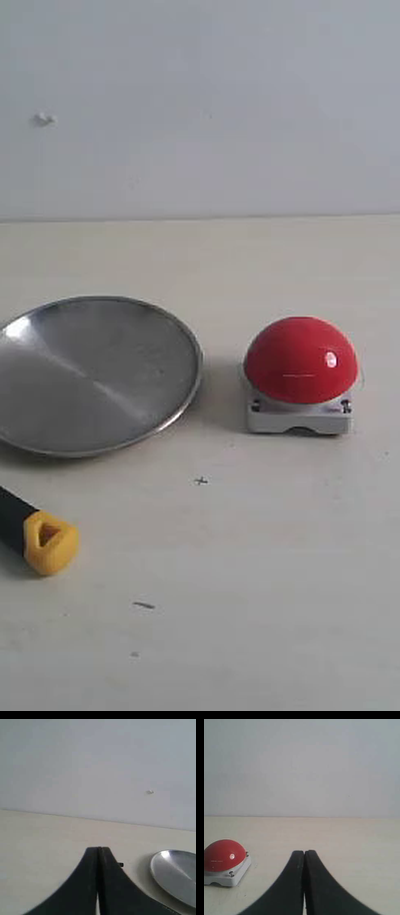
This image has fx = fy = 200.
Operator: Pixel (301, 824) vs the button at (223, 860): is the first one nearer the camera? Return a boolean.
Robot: False
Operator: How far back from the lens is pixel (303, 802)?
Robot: 70.0 cm
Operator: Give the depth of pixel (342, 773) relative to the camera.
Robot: 64.8 cm
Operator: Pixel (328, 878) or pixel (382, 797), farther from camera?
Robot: Pixel (382, 797)
